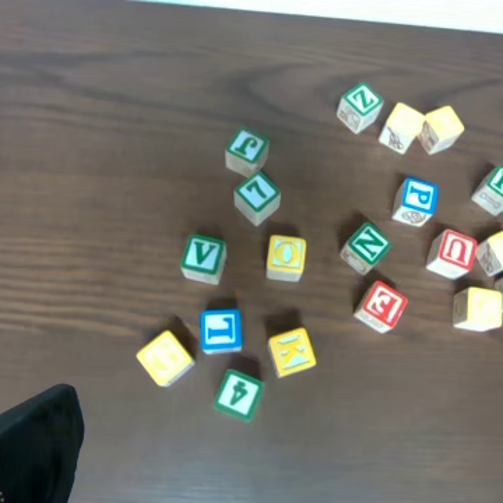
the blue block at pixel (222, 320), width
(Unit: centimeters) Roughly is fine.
3
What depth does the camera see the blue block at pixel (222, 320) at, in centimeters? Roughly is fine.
35
